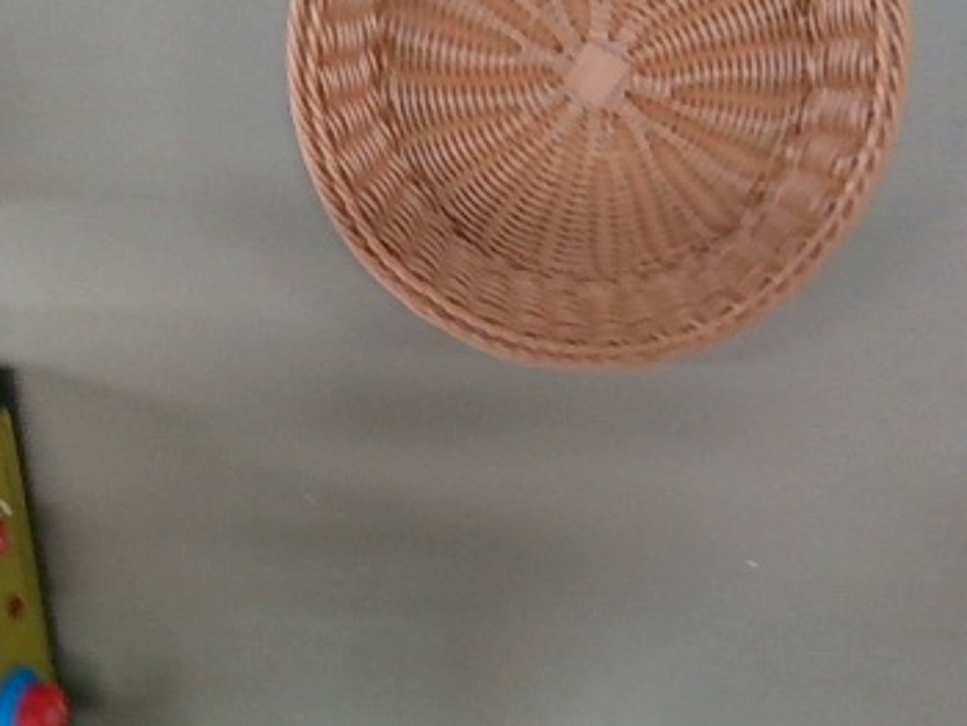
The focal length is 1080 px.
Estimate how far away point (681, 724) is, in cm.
71.1
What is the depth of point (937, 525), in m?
0.65
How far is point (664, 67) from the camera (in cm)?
54.9
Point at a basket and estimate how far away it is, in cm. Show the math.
Pixel: (595, 42)
Opposite edges: (288, 53), (907, 53)
Size in pixels = 907 - 288 = 619 px
Physical size: about 29.3 cm
Depth = focal length * physical size / size in pixels = 1080 * 29.3 / 619 = 51.1 cm
